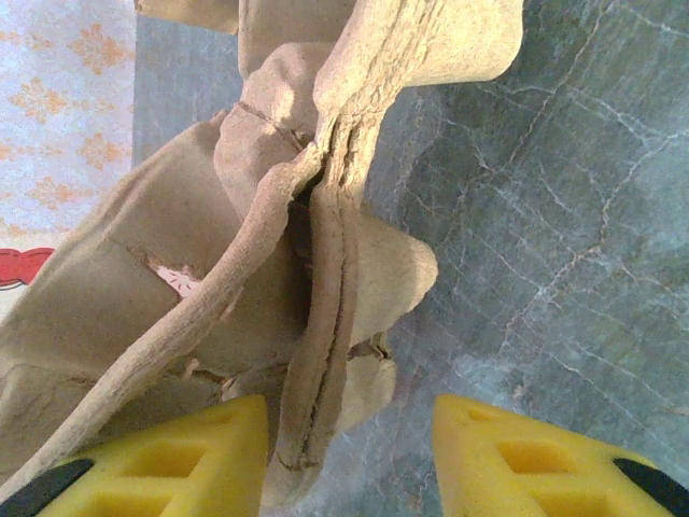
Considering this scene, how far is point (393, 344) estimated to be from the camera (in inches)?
7.12

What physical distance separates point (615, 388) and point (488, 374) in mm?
40

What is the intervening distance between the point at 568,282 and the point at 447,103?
0.07 metres

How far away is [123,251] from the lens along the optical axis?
0.09m

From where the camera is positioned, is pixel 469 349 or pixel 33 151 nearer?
pixel 469 349

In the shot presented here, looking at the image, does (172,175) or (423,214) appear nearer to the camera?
(172,175)

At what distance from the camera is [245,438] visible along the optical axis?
2.95 inches

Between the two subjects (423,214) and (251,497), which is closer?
(251,497)

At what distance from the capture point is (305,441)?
0.09 meters

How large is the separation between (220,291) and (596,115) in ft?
0.33

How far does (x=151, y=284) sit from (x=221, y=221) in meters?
0.02

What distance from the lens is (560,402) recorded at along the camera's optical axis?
0.404 ft

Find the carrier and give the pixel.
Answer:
(160, 279)

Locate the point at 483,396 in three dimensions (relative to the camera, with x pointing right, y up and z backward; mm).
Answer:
(47, -49, -146)

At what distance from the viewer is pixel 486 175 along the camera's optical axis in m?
0.13

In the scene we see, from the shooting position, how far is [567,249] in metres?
0.12

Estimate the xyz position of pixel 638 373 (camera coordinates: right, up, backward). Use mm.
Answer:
(73, -30, -105)

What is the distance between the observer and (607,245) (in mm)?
107
